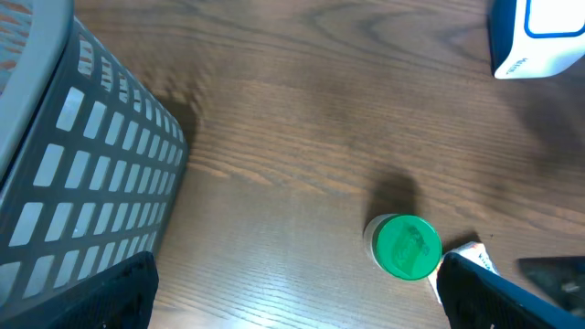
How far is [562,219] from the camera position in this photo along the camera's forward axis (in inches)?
14.65

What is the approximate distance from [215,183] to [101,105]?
21.8 centimetres

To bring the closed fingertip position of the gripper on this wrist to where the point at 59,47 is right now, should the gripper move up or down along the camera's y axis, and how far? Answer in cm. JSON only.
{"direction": "up", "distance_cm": 9.0}

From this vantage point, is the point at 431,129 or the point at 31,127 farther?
the point at 431,129

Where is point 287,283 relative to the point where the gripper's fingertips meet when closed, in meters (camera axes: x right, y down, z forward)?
(-0.008, 0.120, 0.287)

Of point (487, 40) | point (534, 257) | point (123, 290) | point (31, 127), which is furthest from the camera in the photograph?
point (487, 40)

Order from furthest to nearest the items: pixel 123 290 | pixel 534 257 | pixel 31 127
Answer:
1. pixel 534 257
2. pixel 31 127
3. pixel 123 290

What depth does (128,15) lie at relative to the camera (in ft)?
1.508

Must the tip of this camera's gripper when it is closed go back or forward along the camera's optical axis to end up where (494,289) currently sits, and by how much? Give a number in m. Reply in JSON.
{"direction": "back", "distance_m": 0.024}

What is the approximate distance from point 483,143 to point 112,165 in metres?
0.427

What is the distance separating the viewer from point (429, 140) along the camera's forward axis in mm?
399

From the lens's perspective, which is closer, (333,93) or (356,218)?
(356,218)

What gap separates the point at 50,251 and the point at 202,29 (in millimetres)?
366

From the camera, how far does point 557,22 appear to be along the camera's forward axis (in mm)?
341

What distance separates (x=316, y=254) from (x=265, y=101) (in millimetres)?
220

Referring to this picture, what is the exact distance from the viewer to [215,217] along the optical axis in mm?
401

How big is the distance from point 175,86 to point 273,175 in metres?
0.199

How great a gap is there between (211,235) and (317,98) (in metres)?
0.237

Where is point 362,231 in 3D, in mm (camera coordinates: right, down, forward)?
(88, 87, 386)

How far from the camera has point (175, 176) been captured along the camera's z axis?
375 mm

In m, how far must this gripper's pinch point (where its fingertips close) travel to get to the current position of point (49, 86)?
0.148

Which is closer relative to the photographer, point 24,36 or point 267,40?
point 24,36

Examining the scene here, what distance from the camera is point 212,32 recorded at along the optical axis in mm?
445

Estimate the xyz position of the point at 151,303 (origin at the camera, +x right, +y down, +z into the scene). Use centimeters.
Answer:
(-4.8, 4.6, 9.8)

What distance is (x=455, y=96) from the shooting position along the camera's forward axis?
405 mm

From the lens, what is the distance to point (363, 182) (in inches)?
15.57

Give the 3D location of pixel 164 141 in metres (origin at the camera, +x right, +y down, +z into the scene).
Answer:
(-0.138, -0.025, 0.316)
